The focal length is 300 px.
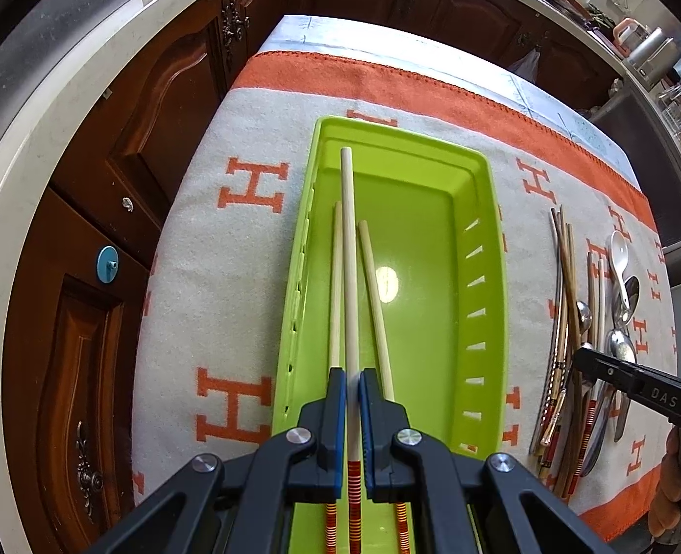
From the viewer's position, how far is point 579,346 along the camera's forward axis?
19.3cm

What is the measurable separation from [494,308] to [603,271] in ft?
0.683

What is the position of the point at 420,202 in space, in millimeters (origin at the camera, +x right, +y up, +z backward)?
(59, 56, -214)

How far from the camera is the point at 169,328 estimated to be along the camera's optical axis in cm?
16.5

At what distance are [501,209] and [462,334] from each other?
0.123 meters

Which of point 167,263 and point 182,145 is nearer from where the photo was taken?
point 167,263

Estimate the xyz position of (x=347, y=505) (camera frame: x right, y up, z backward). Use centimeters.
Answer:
(0.3, -13.7, -14.5)

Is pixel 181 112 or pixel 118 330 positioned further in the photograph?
pixel 181 112

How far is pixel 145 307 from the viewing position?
0.170m

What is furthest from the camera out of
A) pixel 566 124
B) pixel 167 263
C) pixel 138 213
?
pixel 566 124

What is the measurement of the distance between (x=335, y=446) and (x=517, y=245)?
0.225 metres

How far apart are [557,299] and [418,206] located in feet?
0.487

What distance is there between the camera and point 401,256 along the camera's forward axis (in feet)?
0.650

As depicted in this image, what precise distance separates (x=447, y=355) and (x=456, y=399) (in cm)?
3.0

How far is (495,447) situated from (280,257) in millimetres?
169

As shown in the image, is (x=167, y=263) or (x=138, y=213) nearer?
(x=167, y=263)

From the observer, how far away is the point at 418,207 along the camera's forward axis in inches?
8.35

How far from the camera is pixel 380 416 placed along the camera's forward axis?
86mm

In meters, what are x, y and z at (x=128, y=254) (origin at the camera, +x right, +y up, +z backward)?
(-0.234, 0.030, -0.272)

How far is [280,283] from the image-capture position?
0.183m

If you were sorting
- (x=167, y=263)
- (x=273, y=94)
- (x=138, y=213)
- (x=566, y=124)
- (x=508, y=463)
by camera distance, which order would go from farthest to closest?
(x=566, y=124)
(x=138, y=213)
(x=273, y=94)
(x=167, y=263)
(x=508, y=463)

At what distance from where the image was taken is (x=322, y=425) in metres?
0.080

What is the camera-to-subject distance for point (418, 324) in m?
0.186
